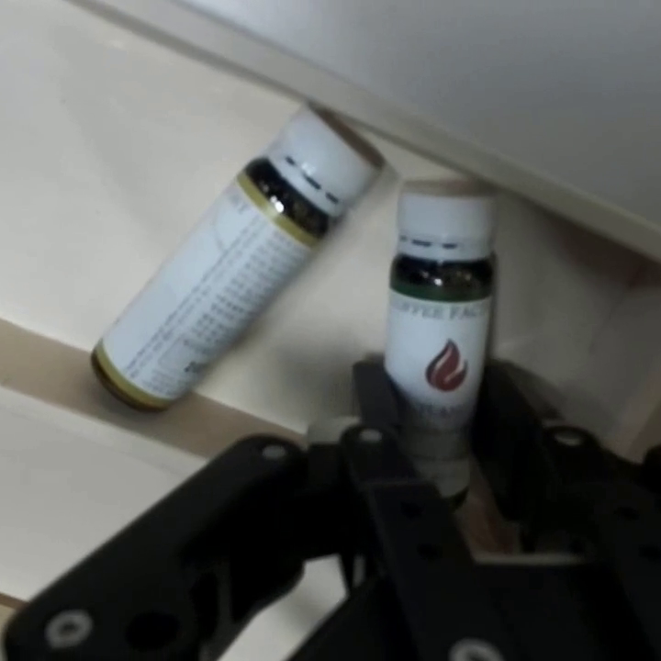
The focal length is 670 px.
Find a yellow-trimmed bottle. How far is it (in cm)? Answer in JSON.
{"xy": [213, 295], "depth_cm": 14.8}
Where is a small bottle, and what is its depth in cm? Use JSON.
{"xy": [441, 312], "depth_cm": 14.3}
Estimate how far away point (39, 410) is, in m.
0.158
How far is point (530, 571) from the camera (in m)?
0.095
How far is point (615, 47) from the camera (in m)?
0.149
